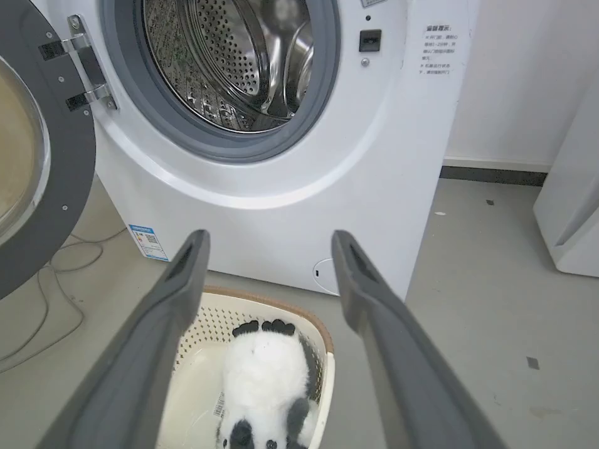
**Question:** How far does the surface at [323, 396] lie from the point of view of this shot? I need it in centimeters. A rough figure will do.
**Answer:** Looks like 37cm.

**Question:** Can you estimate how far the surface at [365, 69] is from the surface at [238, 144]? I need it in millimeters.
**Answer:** I get 218mm.

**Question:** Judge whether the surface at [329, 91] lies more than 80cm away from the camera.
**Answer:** No.

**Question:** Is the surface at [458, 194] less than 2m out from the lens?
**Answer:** Yes.

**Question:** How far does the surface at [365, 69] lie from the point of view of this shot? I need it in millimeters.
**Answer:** Close to 364mm.

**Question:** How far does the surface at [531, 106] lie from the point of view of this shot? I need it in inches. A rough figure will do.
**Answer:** I'd say 31in.

